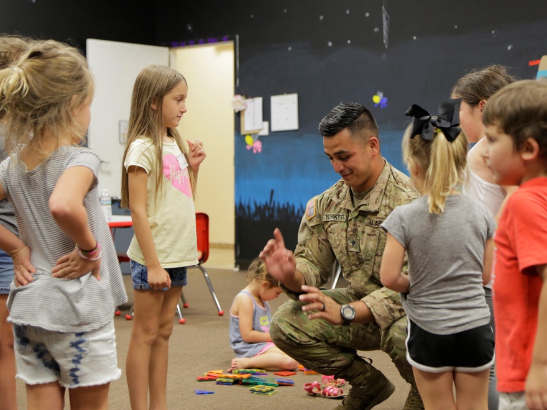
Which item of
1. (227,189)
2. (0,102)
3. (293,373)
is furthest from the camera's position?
(227,189)

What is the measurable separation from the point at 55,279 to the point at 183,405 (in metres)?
1.36

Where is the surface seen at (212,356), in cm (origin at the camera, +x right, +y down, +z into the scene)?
(-34, 85, 371)

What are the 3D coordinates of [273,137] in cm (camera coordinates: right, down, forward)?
(0, -71, 697)

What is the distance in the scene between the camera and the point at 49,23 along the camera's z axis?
692 centimetres

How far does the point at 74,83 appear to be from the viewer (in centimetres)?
166

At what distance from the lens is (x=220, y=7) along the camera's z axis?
7.30 meters

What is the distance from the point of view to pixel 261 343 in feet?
11.4

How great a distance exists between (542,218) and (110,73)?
20.8 feet

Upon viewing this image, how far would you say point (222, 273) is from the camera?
703 centimetres

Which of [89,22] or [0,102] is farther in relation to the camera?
[89,22]

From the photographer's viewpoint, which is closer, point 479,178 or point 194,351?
point 479,178

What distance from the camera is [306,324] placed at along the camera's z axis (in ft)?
8.12

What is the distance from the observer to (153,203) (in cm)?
238

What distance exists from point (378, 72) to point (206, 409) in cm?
429

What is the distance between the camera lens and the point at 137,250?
239 centimetres

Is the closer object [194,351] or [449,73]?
[194,351]

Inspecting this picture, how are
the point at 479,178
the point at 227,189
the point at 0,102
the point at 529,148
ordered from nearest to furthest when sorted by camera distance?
the point at 529,148, the point at 0,102, the point at 479,178, the point at 227,189

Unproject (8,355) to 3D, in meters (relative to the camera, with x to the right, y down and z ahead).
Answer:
(-0.89, 0.51, 2.24)

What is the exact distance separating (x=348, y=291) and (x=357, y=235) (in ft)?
0.78

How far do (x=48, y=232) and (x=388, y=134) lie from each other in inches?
194

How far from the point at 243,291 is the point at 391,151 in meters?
3.13

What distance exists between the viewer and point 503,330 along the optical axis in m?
1.33
